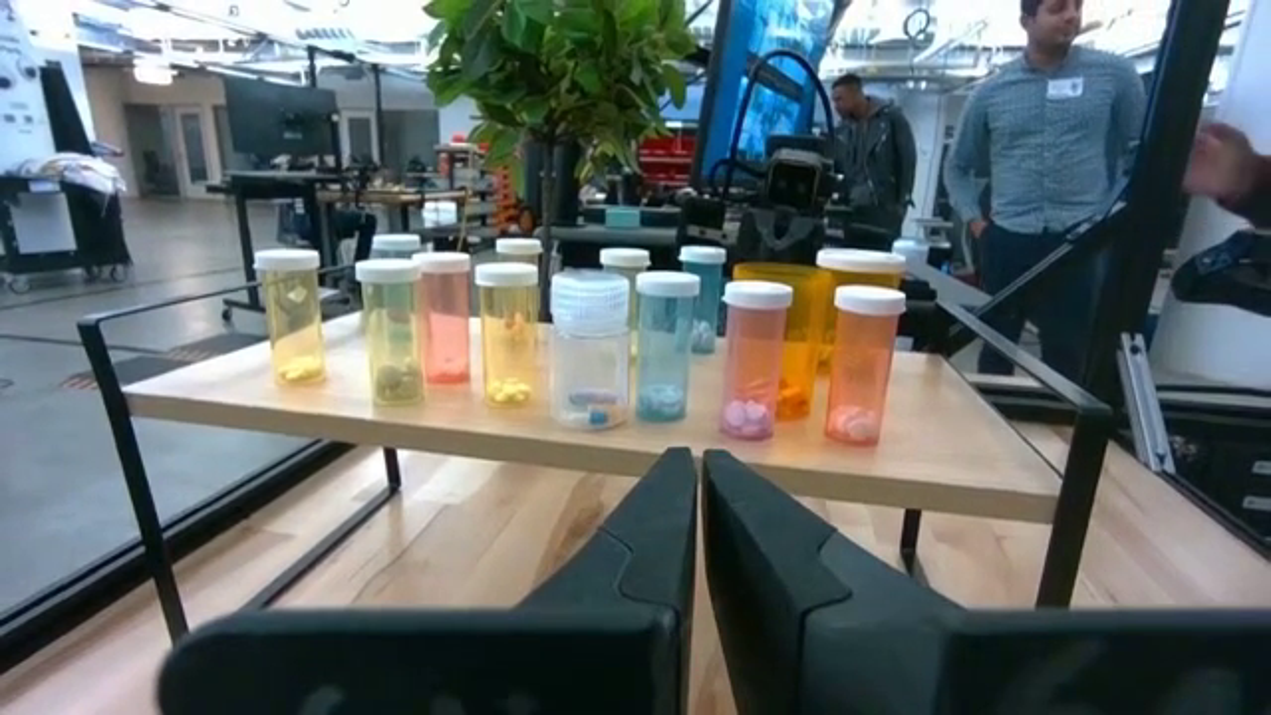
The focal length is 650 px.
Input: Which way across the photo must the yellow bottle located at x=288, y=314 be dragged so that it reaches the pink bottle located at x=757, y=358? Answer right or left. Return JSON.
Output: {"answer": "right"}
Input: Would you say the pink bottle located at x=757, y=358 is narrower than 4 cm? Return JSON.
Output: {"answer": true}
